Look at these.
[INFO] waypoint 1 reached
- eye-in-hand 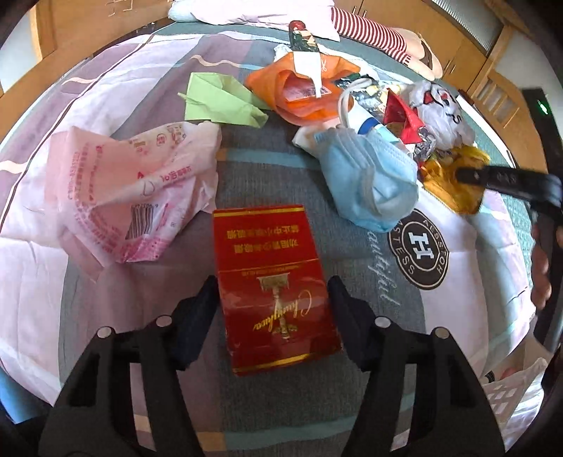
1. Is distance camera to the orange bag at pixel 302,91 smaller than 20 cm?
Yep.
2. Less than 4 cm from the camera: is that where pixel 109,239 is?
Nope.
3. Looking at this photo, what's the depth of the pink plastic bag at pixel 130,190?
8.2 cm.
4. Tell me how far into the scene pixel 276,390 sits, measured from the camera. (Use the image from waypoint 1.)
9.7 cm.
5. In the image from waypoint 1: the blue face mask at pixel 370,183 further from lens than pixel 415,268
Nope.
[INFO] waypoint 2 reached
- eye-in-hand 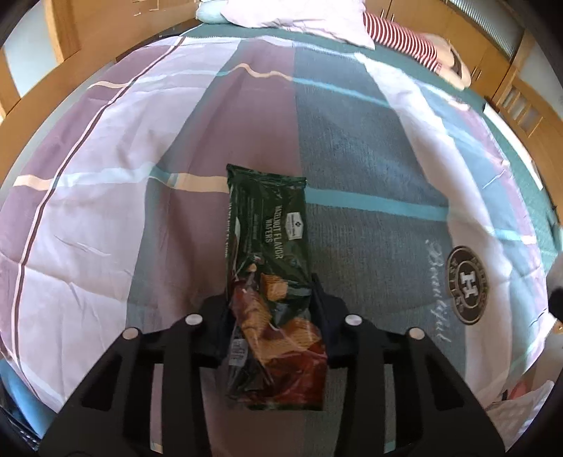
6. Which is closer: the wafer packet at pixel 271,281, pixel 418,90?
The wafer packet at pixel 271,281.
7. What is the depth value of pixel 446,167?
20.9 cm.
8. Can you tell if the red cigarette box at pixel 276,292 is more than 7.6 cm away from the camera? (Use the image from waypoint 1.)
Yep.
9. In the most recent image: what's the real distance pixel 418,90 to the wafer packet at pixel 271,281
50.3 cm.
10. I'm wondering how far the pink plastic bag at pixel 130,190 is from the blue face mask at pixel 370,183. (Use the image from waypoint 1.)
13.1 cm.
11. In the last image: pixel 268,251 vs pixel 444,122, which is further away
Pixel 444,122.
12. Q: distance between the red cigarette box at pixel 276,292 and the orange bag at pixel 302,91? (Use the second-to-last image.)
13.1 cm.
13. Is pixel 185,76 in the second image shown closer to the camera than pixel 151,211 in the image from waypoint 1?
Nope.
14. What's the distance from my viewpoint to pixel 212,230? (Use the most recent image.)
13.9 cm.
